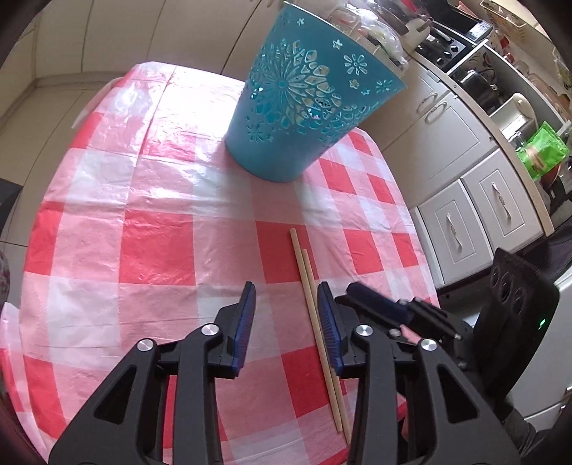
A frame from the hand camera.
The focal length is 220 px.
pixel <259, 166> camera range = 20.7 centimetres
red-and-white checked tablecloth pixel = <150, 233>
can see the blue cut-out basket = Y
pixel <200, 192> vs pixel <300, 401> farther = pixel <200, 192>
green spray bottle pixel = no green spray bottle in view
